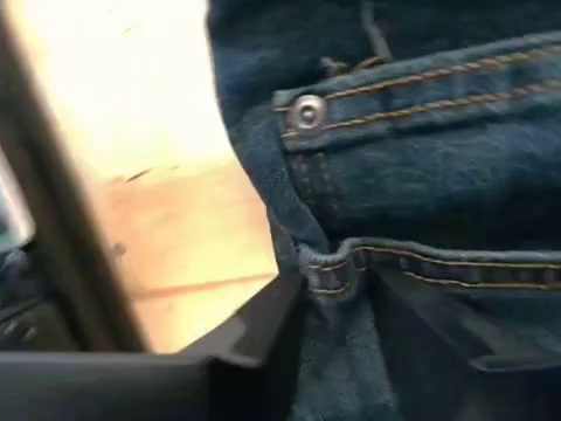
| the point at (510, 131) observed depth | 7.9 cm |
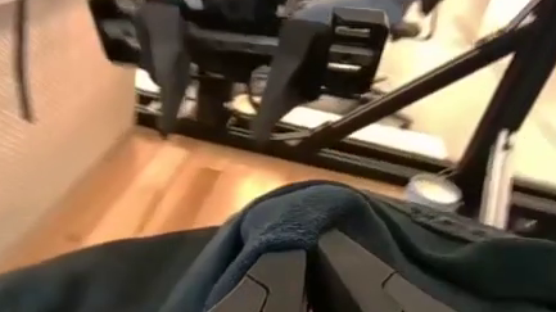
| the point at (356, 21) observed depth | 22.6 cm |
